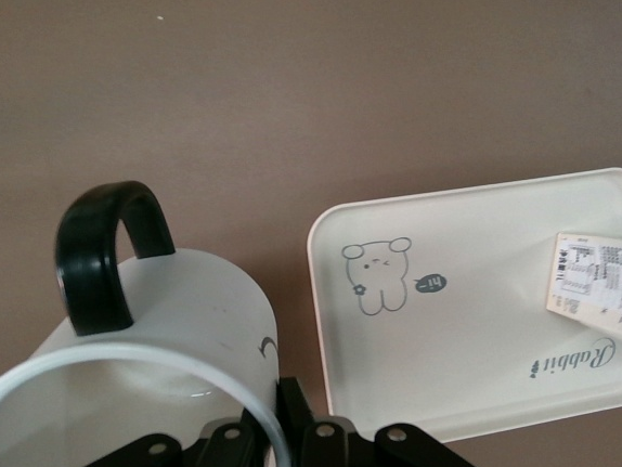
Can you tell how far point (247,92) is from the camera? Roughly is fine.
0.33 m

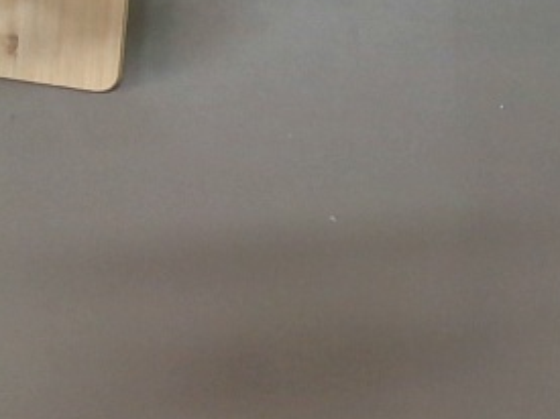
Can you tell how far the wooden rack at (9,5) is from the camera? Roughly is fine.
0.56 m

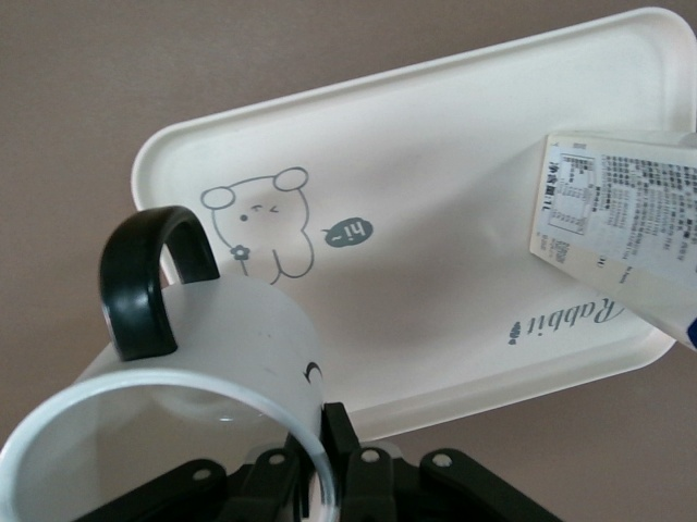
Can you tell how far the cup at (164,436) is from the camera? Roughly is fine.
0.18 m

